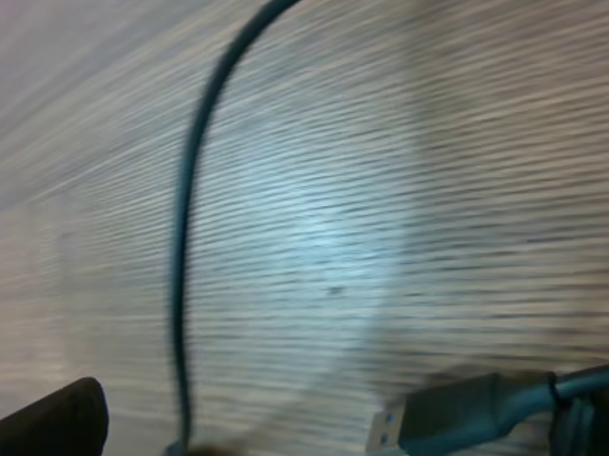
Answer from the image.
Tell me if the spot at pixel x=298, y=356 is farther away than the spot at pixel x=9, y=173. Answer yes or no.
No
Find the depth of the spot at pixel x=128, y=179. Use cm.
About 20.4 cm
Could you figure out which of the spot at pixel x=205, y=141 and the spot at pixel x=23, y=121 is farther away?
The spot at pixel x=23, y=121
So how far away from us is the spot at pixel x=48, y=260 in this picture? Use cm.
About 24.3 cm
